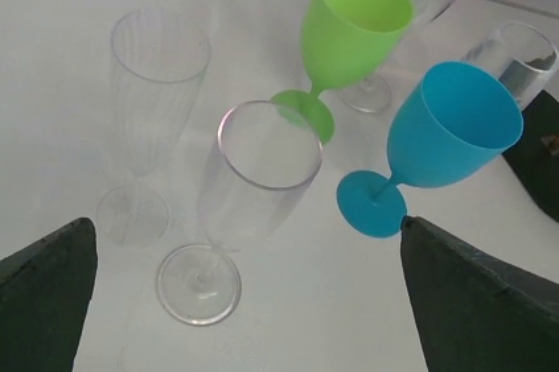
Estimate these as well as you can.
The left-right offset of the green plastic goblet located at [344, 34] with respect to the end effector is 0.07 m right.
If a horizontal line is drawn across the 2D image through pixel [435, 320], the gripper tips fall above it.
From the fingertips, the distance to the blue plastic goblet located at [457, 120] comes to 0.33 m.
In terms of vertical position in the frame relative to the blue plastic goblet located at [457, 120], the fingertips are further down.
